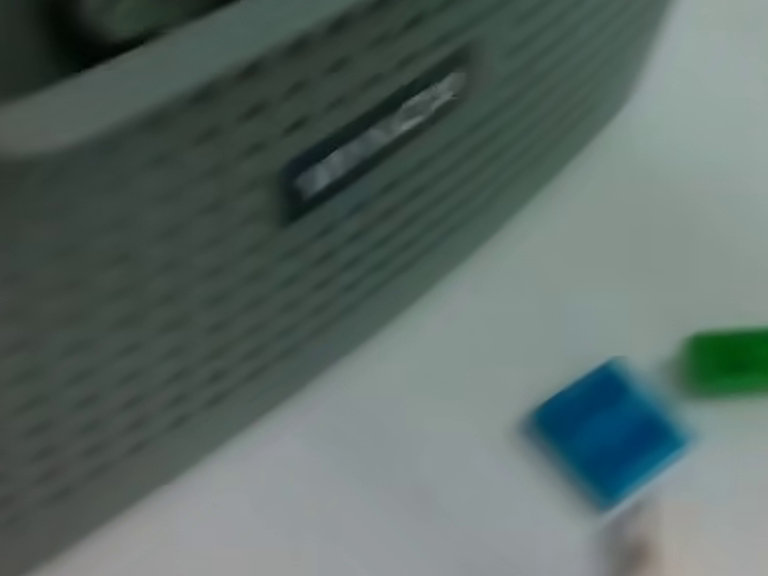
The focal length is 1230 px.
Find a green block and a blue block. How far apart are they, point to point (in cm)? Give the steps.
Green block: at (750, 360), depth: about 35.2 cm
Blue block: at (611, 435), depth: about 33.2 cm
Offset in the image plane: about 4.6 cm
Depth offset = 35.2 - 33.2 = 2.0 cm
Total distance = sqrt(offset in the image plane^2 + depth offset^2) = sqrt(4.6^2 + 2.0^2) = 5.0 cm
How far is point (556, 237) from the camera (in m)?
0.389
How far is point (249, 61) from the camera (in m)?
0.198
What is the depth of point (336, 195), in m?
0.265
